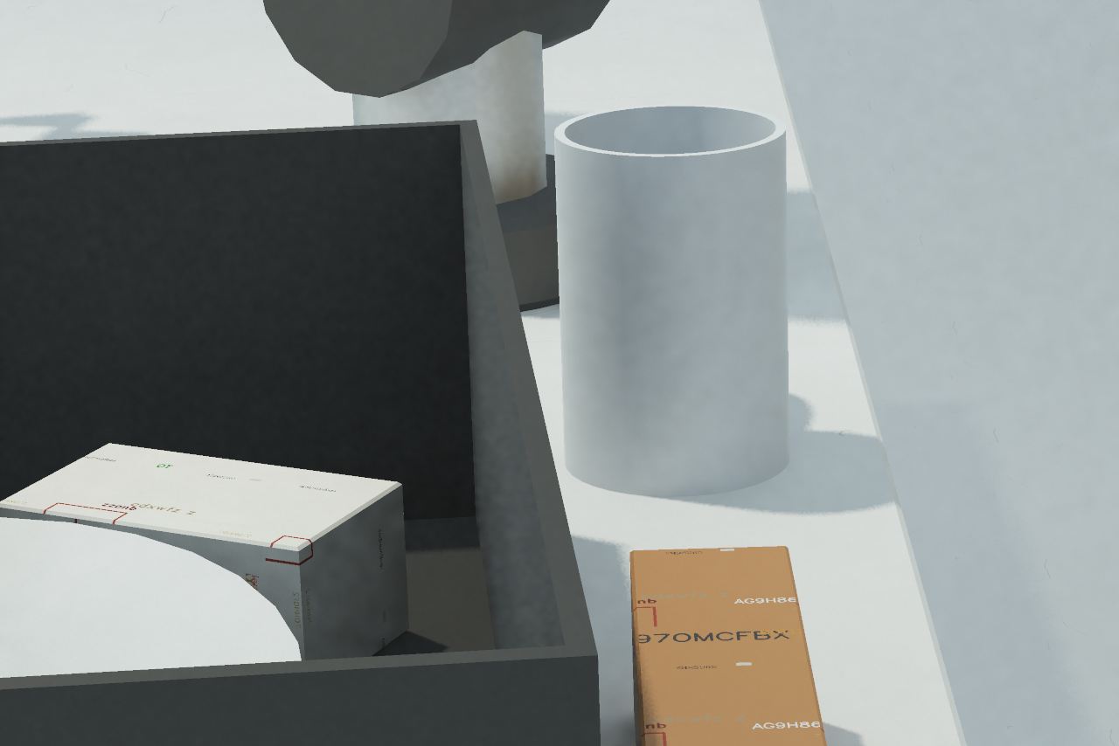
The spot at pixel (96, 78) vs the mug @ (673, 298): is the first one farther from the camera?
yes
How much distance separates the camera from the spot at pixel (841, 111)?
4.24 m
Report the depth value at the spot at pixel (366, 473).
0.93 m
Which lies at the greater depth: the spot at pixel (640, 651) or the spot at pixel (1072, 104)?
the spot at pixel (1072, 104)
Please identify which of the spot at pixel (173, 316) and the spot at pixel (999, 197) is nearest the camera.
the spot at pixel (173, 316)
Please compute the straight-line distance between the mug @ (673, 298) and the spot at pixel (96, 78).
0.69 m
